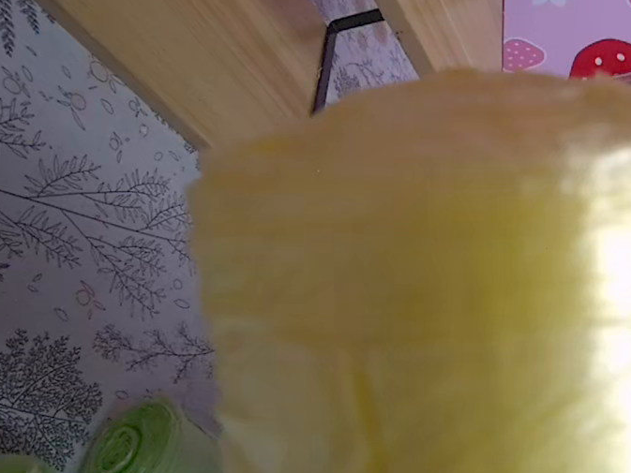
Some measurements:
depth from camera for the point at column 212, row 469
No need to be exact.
I'd estimate 35 cm.
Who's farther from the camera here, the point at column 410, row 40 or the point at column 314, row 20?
The point at column 314, row 20 lies farther out.
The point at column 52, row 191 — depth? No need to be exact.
The point at column 52, row 191 sits about 36 cm away.
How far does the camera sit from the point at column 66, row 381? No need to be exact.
Approximately 35 cm.
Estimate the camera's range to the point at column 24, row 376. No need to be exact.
The camera is 34 cm from the point at column 24, row 376.
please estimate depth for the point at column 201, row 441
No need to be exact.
The camera is 35 cm from the point at column 201, row 441.
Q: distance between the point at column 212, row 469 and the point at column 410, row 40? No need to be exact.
roughly 23 cm
